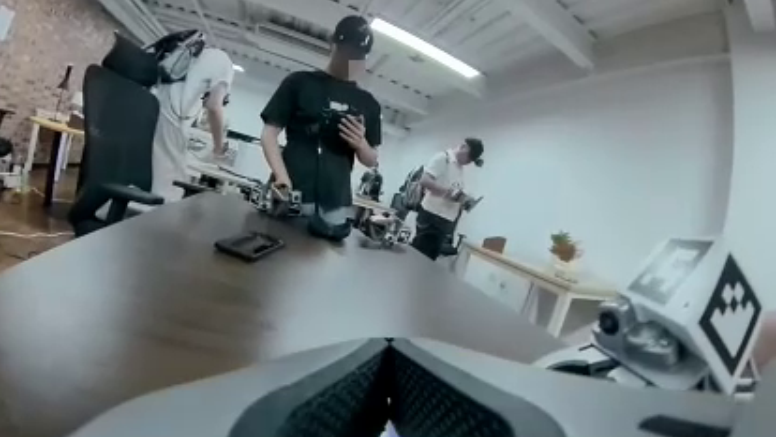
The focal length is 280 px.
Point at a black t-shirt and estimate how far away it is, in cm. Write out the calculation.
Pixel: (323, 139)
Endpoints: (262, 110), (352, 153)
Apparent size = √((352 - 262)² + (153 - 110)²) = 100 px
True size ≈ 39.7 cm
Distance from the camera = focal length · true size / apparent size = 280 · 39.7 / 100 = 111.2 cm
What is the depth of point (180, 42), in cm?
126.6
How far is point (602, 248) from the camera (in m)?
1.948
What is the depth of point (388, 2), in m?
2.759
